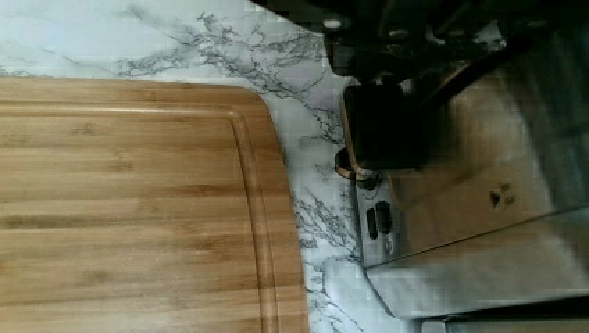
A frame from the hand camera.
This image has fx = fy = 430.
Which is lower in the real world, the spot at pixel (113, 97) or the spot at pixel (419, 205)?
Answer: the spot at pixel (113, 97)
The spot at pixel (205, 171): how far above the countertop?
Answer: 0.7in
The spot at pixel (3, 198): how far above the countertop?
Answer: 0.8in
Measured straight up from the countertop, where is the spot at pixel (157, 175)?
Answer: 0.7in
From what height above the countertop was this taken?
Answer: 10.2in
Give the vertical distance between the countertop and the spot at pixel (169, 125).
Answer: 0.7in
